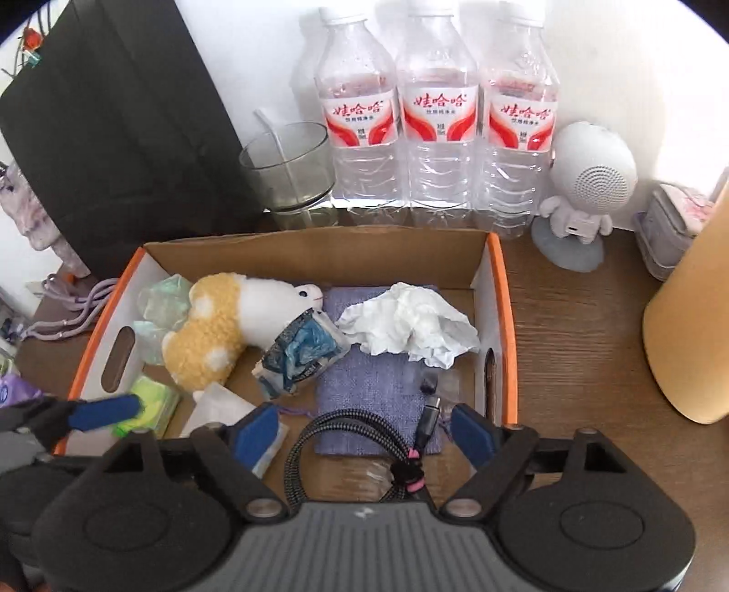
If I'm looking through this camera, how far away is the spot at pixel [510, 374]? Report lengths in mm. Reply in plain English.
The spot at pixel [510, 374] appears at a camera distance of 165 millimetres.
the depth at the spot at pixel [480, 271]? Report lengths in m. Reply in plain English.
Measured from the camera, the spot at pixel [480, 271] is 0.243 metres away.
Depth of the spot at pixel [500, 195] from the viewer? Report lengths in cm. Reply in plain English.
The z-distance from the camera to the spot at pixel [500, 195] is 25.9 centimetres.
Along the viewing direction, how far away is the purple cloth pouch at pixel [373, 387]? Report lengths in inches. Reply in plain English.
The depth of the purple cloth pouch at pixel [373, 387] is 9.1 inches.
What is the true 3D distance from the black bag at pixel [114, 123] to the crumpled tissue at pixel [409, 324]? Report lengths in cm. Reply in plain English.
Between the black bag at pixel [114, 123] and the crumpled tissue at pixel [409, 324], the distance is 26.9 centimetres.
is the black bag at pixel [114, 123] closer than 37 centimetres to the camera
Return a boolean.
True
